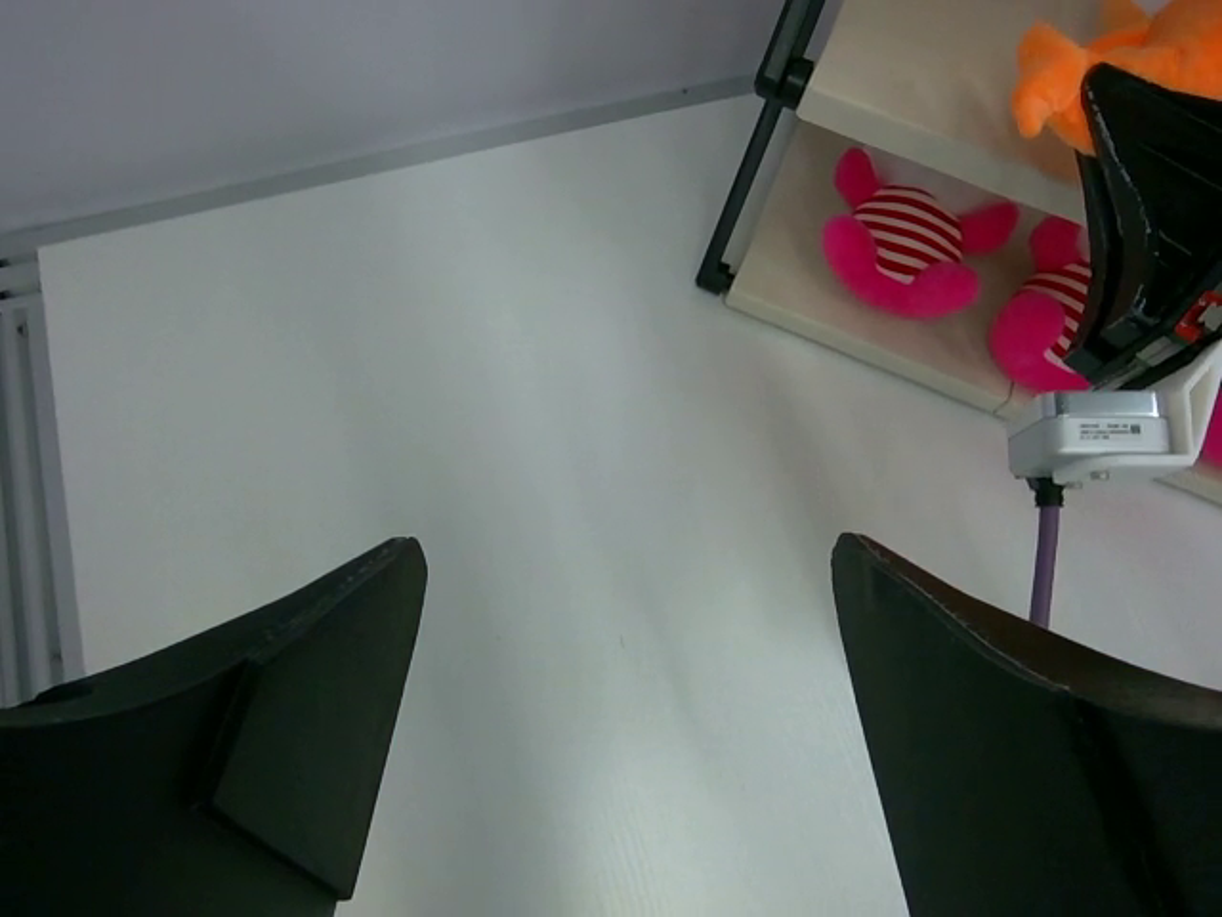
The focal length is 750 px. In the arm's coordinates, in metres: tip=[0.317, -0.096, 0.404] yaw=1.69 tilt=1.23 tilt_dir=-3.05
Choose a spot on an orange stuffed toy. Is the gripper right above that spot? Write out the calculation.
Orange stuffed toy: at (1169, 48)
Spot straight below the gripper: (595, 684)
Error right in the image ~ 0.253 m
Error up in the image ~ 0.258 m
Image right, in the arm's axes = (cos(yaw), sin(yaw)) = (cos(1.69), sin(1.69)) = (-0.119, 0.993)
Image up, in the arm's axes = (-sin(yaw), cos(yaw)) = (-0.993, -0.119)
Move = error right * image right + error up * image up = 0.253 * (-0.119, 0.993) + 0.258 * (-0.993, -0.119) = (-0.286, 0.221) m
Goal = tip + move = (0.317, -0.096) + (-0.286, 0.221) = (0.031, 0.125) m
Distance to move = sqrt((-0.286)**2 + 0.221**2) = 0.361 m
Lined up (within 0.02 m)? 0.361 >= 0.02, so no
